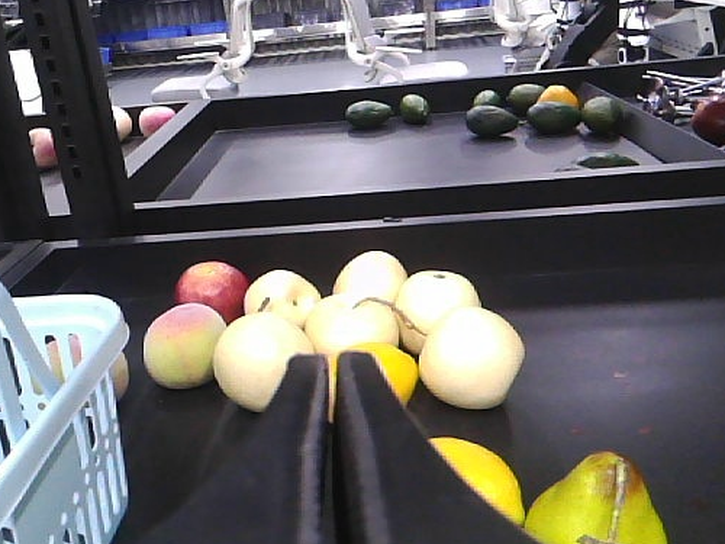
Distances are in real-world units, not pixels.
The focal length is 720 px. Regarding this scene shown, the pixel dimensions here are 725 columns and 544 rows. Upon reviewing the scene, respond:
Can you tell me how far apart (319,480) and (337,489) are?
0.027 metres

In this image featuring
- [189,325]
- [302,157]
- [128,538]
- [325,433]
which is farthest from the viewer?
[302,157]

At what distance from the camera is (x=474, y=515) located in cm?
7.4

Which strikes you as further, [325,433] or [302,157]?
[302,157]

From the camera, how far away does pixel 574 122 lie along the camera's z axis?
4.352 feet

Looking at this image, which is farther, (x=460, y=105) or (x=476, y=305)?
(x=460, y=105)

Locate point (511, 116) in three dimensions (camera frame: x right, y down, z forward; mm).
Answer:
(272, -286, 1320)

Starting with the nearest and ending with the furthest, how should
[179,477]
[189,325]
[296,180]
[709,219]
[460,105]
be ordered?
[179,477] → [189,325] → [709,219] → [296,180] → [460,105]

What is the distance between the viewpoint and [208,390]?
0.650m

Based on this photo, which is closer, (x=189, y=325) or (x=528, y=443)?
(x=528, y=443)

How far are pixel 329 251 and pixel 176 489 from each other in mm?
343

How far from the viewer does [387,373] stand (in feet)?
1.852

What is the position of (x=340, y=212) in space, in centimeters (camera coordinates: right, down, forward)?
(-2.9, -7.5, 90.1)

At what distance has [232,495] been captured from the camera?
7.6 centimetres

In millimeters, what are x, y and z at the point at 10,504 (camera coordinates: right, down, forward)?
(-158, 104, 324)

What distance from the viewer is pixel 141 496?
53.5cm

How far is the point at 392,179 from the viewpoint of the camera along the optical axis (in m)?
1.155

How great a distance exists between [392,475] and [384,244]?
0.725 meters

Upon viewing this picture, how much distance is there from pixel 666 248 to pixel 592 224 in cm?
8.5

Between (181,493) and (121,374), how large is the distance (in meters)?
0.143

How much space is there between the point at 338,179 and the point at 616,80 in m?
0.703

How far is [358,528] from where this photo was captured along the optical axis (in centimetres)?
7.9

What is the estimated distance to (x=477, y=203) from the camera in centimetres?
89.4
